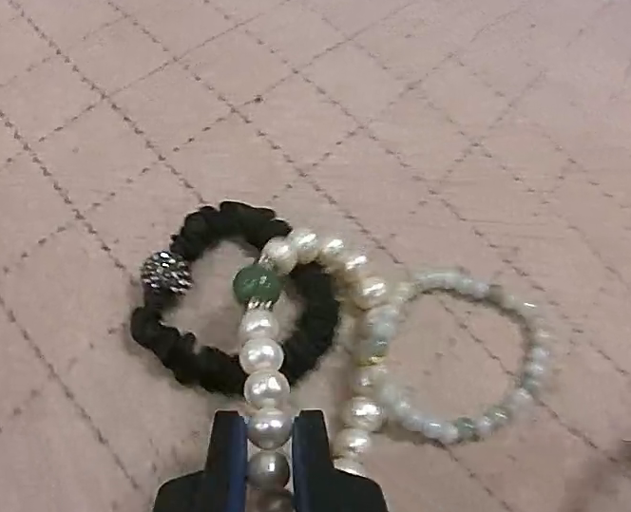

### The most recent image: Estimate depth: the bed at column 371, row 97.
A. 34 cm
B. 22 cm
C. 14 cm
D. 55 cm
B

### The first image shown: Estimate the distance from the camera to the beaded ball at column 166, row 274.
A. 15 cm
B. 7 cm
A

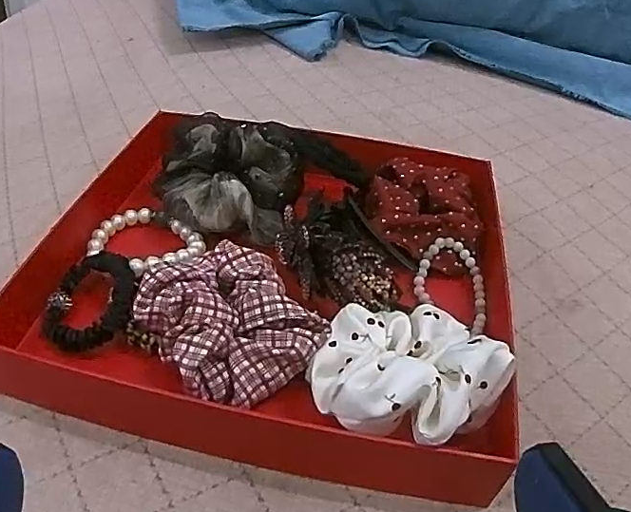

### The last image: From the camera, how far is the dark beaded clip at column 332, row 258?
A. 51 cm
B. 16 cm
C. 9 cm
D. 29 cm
D

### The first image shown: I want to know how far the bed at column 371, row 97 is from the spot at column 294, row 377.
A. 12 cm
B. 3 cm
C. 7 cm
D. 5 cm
A

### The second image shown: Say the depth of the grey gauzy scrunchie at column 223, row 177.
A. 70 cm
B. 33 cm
B

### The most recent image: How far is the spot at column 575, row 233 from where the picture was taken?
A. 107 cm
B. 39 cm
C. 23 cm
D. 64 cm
B

